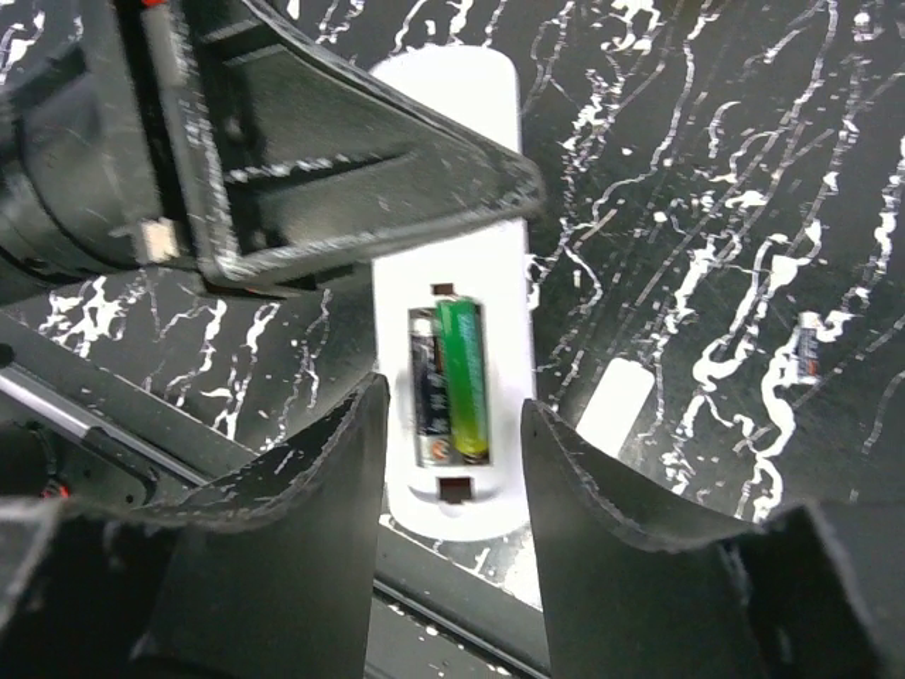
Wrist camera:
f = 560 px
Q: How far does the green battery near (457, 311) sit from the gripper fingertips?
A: About 2.9 cm.
